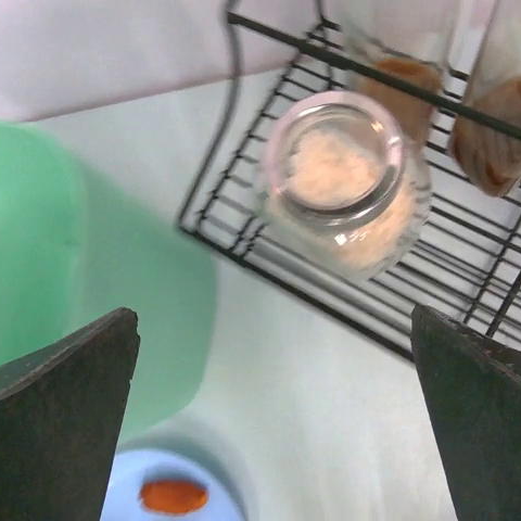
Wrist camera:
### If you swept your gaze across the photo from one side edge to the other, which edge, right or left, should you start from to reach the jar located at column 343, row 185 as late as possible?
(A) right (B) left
(B) left

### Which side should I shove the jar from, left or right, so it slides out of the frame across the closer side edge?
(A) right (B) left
(B) left

